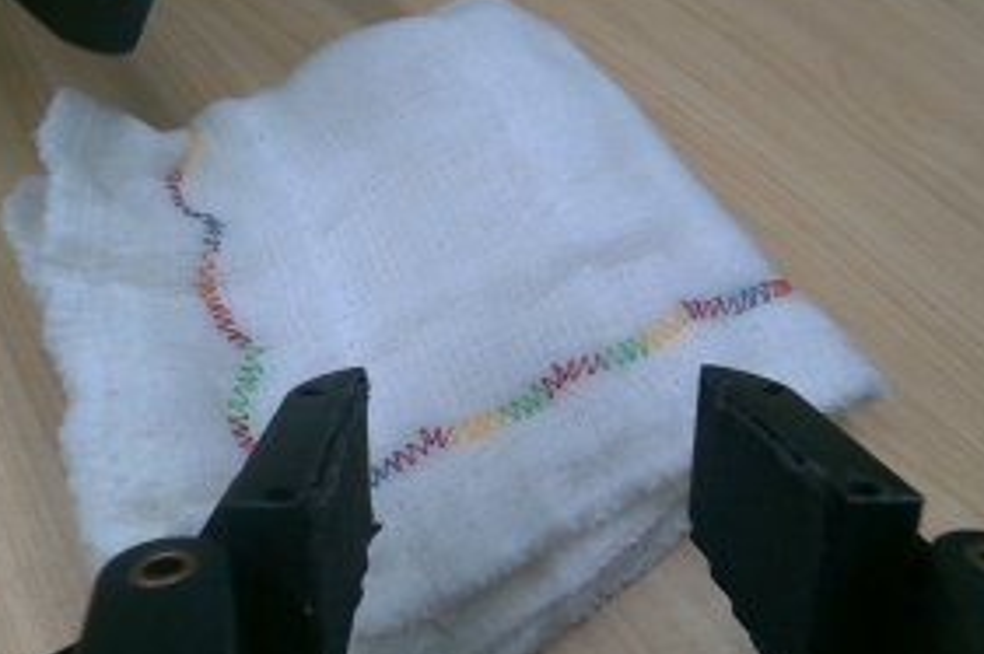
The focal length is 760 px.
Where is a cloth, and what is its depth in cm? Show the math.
Pixel: (428, 218)
Edge pixels: (199, 115), (597, 603)
Span in pixels = √((597 − 199)² + (603 − 115)²) = 630 px
Real span ≈ 13.1 cm
Distance = focal length × real span ÷ span in pixels = 760 × 13.1 ÷ 630 = 15.8 cm
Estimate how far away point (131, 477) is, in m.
0.11
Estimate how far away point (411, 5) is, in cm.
24.2
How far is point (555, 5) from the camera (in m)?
0.24
